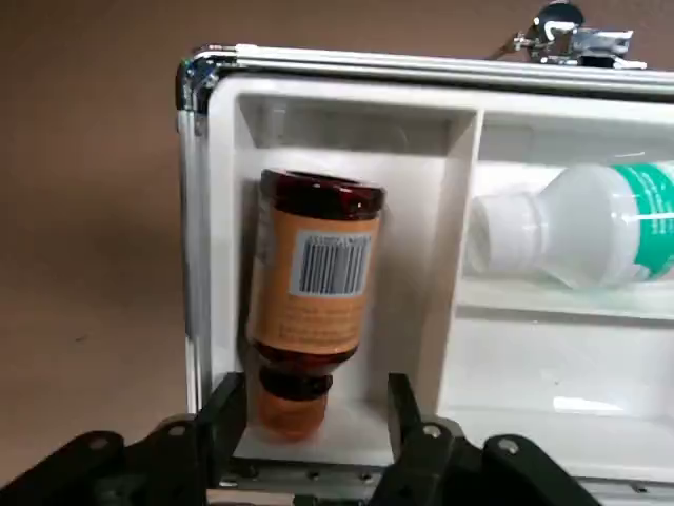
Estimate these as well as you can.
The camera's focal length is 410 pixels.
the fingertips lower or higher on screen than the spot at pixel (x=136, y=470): higher
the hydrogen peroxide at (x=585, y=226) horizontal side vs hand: right
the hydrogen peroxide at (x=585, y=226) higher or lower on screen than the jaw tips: higher
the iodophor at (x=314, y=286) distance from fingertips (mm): 48
